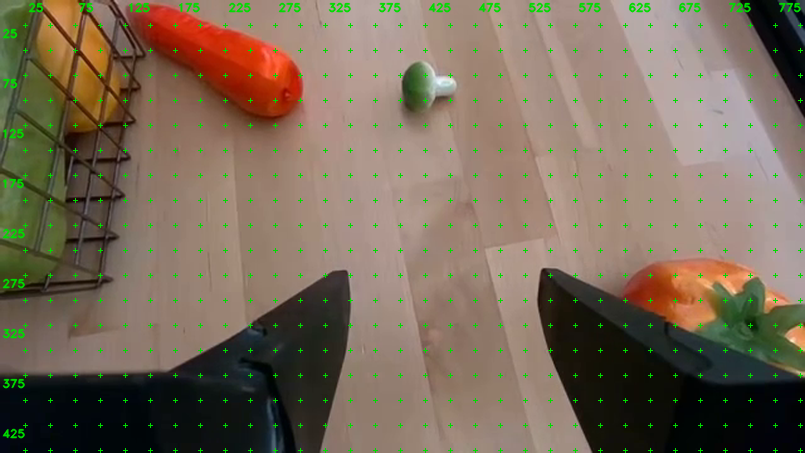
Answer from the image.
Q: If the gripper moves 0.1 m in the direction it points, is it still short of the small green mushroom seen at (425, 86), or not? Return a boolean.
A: True
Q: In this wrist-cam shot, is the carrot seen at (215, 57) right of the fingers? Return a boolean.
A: False
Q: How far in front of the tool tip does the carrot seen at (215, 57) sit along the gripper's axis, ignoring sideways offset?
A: 0.176 m
